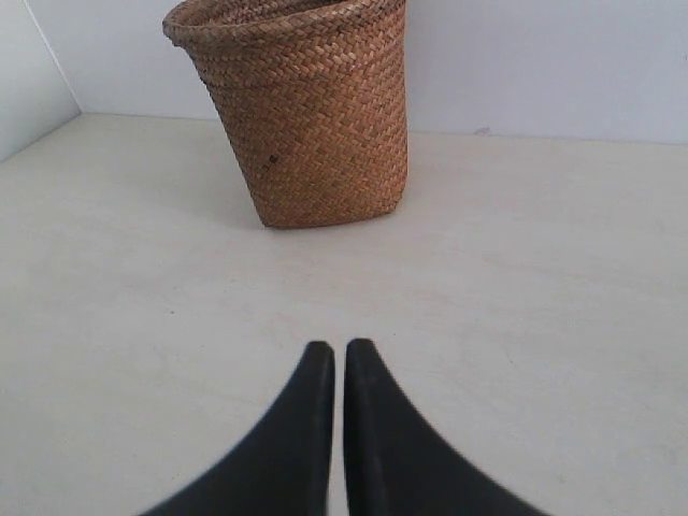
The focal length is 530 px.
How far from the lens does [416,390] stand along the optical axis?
1.359 ft

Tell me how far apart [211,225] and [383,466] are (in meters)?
0.620

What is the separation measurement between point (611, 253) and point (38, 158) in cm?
92.8

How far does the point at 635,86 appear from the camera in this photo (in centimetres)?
58.2

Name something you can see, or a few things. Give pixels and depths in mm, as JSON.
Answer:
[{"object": "wicker basket", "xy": [306, 108], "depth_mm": 500}]

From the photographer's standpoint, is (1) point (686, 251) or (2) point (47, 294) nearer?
(1) point (686, 251)

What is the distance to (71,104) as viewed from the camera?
3.519 feet

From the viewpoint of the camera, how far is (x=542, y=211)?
559 millimetres

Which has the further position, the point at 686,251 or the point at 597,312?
the point at 686,251

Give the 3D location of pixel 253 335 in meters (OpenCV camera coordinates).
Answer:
(-0.083, 0.093, 0.496)

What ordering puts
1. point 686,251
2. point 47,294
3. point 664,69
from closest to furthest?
point 686,251 → point 664,69 → point 47,294

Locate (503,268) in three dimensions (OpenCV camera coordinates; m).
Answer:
(0.153, 0.030, 0.504)

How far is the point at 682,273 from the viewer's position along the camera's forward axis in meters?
0.456

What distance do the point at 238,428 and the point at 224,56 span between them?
12.41 inches

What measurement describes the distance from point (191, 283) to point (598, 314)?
1.308 feet

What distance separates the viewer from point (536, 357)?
0.418 metres

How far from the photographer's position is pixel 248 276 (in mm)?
567

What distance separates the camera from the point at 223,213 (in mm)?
680
